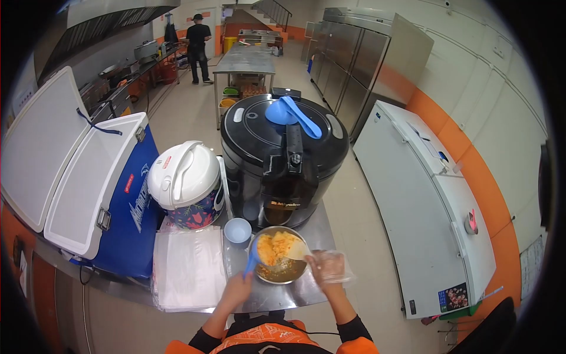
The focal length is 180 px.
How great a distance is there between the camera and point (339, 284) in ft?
1.155

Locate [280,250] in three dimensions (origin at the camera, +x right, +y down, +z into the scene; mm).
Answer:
(11, 182, 485)

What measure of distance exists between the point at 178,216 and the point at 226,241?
8.07 inches

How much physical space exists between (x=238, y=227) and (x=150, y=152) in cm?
41.9

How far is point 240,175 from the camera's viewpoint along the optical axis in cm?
50.6

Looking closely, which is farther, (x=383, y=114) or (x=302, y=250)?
(x=383, y=114)

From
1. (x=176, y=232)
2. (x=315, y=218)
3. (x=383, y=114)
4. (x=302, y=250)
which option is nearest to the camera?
(x=302, y=250)

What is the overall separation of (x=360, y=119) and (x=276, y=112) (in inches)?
75.41

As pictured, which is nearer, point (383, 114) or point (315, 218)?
point (315, 218)

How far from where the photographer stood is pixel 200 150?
55.7cm

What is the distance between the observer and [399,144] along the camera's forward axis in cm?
136.1

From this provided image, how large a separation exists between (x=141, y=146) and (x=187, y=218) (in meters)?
0.284

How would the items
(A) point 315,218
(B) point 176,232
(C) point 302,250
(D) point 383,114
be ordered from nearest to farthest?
(C) point 302,250 → (B) point 176,232 → (A) point 315,218 → (D) point 383,114

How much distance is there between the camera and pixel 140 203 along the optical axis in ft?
1.493

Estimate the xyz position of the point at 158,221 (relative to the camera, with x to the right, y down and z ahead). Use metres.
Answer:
(-0.455, 0.140, 0.582)

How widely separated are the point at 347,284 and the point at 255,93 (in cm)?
226.8

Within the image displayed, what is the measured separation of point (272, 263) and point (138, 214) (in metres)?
0.439

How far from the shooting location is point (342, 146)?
0.467 metres

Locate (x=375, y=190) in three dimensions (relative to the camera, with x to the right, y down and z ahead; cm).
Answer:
(106.6, 5.9, 173.6)

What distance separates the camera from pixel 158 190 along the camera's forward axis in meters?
0.438

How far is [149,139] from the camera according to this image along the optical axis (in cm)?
51.0

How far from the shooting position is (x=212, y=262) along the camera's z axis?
550 mm
